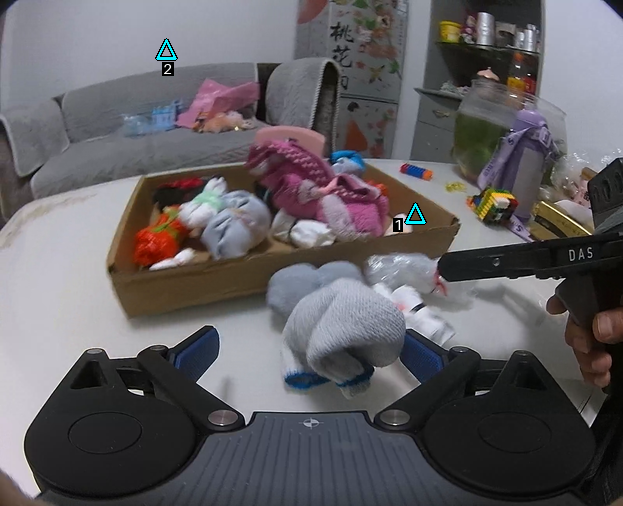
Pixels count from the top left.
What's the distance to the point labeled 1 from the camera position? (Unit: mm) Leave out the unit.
330
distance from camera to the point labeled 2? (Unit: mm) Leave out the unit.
1133
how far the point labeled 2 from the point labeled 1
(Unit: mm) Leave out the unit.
1676
